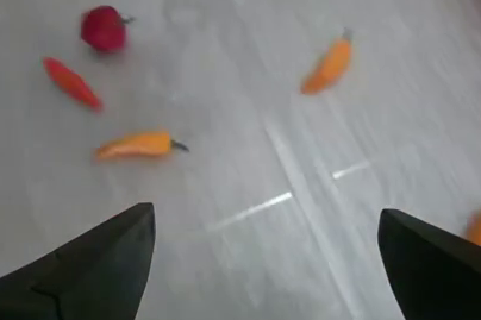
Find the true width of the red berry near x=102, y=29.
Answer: 3.2cm
